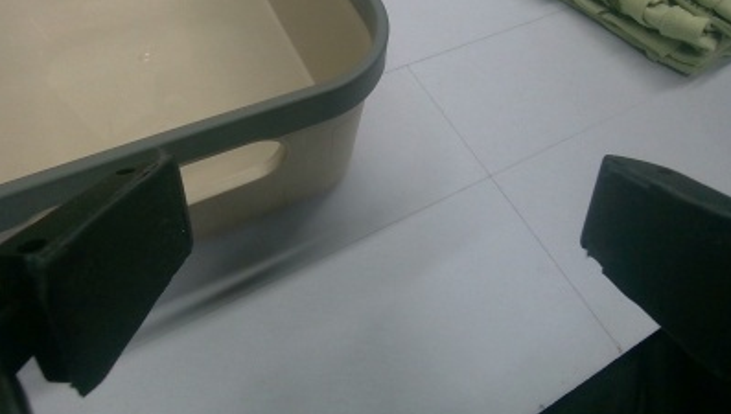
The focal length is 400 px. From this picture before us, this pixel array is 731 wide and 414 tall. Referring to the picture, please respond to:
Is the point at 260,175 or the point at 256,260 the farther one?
the point at 256,260

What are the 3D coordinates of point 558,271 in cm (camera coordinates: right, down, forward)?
(9.9, 3.3, 20.5)

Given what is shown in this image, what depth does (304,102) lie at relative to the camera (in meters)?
0.129

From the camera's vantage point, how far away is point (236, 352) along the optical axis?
0.173 m

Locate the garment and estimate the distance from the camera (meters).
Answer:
(669, 21), 0.257 meters

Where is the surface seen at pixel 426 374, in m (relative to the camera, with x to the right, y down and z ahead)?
(0.027, 0.074, 0.177)

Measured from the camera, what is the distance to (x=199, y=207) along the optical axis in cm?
15.7

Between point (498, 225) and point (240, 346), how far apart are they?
14.1 cm

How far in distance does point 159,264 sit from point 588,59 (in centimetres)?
30.1

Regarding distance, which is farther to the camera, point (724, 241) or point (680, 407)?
point (680, 407)

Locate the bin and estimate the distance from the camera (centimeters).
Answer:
(162, 87), 23.2 centimeters

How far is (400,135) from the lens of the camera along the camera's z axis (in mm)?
234

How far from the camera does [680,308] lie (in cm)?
7.0

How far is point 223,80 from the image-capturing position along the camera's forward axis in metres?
0.238

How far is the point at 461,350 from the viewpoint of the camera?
18.3 cm

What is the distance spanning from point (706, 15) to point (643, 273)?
0.274 meters

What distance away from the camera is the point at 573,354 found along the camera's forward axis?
18.7 cm

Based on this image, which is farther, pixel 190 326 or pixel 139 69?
pixel 139 69

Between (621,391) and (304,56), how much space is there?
24.1 centimetres
